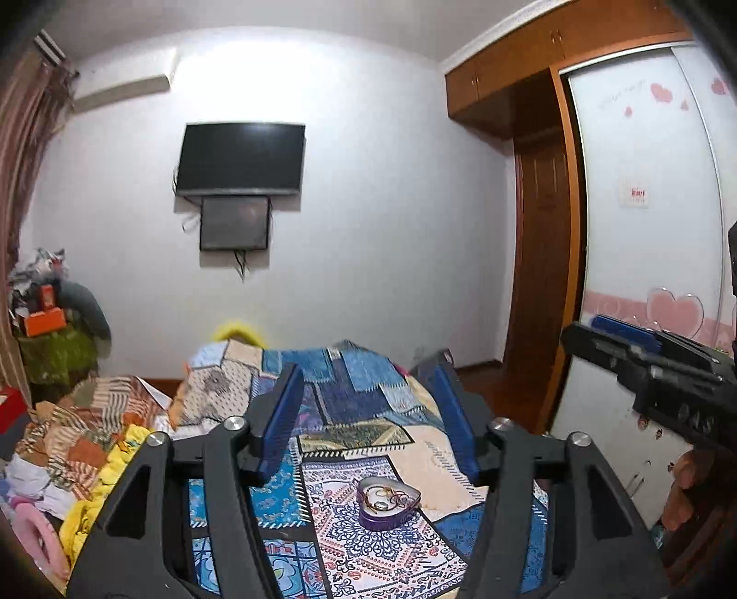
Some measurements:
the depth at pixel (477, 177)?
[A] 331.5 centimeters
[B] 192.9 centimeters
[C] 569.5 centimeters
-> [B] 192.9 centimeters
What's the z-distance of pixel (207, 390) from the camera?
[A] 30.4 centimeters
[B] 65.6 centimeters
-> [B] 65.6 centimeters
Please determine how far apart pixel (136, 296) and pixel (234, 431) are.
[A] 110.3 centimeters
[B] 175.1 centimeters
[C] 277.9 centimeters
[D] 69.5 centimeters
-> [B] 175.1 centimeters
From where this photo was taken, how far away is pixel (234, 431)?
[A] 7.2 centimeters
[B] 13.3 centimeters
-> [A] 7.2 centimeters
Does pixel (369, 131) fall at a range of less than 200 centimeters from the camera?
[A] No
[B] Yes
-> [B] Yes
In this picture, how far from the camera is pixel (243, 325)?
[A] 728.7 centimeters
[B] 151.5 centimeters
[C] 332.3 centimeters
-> [B] 151.5 centimeters
